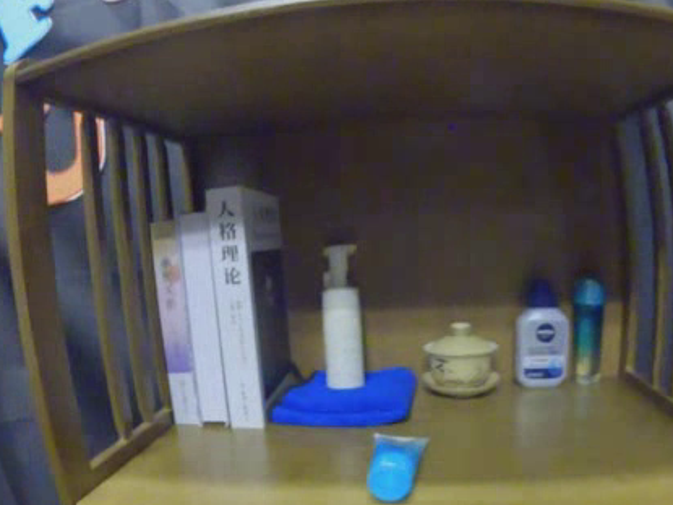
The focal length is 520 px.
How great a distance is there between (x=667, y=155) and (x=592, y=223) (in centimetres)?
16.3

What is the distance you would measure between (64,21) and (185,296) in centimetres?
107.4

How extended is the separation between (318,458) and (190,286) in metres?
0.223

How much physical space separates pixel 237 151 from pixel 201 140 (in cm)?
4.8

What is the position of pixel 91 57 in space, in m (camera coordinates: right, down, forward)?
(-0.169, -0.176, 0.330)

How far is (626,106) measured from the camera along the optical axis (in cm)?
48.9

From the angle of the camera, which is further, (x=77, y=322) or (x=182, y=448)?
(x=77, y=322)

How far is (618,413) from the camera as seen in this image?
453 millimetres

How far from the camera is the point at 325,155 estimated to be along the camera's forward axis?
2.052 ft

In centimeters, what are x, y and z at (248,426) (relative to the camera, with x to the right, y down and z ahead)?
(-8.7, 19.7, 49.0)

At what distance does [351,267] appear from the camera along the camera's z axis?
2.033ft

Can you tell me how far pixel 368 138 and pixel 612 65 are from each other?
31.1 centimetres

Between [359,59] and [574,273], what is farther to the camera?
[574,273]

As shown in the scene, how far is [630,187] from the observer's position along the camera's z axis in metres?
0.549

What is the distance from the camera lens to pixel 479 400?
0.534m

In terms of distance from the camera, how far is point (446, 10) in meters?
0.318

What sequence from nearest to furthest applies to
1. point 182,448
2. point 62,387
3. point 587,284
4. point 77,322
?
1. point 62,387
2. point 182,448
3. point 587,284
4. point 77,322

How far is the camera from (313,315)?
0.632 meters

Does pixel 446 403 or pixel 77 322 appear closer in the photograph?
pixel 446 403

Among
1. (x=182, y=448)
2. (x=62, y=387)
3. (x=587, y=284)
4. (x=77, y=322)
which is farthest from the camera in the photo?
(x=77, y=322)

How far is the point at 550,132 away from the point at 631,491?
18.22 inches

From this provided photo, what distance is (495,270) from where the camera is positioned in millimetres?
603

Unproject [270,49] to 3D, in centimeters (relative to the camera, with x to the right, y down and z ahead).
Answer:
(-4.5, -18.4, 37.5)
